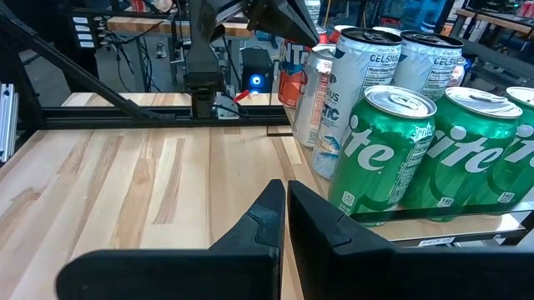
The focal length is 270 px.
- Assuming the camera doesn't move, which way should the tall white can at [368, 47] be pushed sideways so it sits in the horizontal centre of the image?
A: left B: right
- A
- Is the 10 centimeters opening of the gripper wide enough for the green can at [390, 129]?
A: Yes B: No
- A
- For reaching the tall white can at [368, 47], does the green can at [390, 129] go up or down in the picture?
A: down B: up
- B
